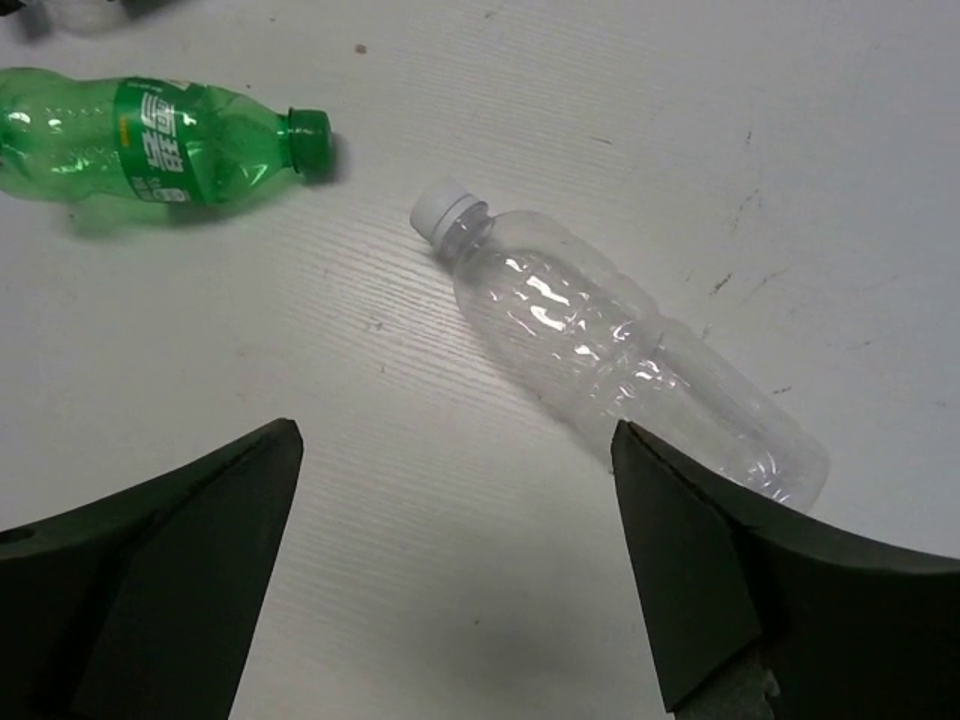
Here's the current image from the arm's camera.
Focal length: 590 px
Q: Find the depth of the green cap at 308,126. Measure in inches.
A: 11.6 in
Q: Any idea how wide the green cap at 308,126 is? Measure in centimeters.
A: 2.1 cm
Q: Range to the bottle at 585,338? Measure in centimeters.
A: 29.7 cm
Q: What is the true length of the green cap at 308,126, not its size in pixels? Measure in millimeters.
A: 31 mm
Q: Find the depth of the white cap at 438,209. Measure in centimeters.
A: 26.4 cm
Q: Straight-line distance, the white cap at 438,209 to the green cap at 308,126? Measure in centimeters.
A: 8.9 cm
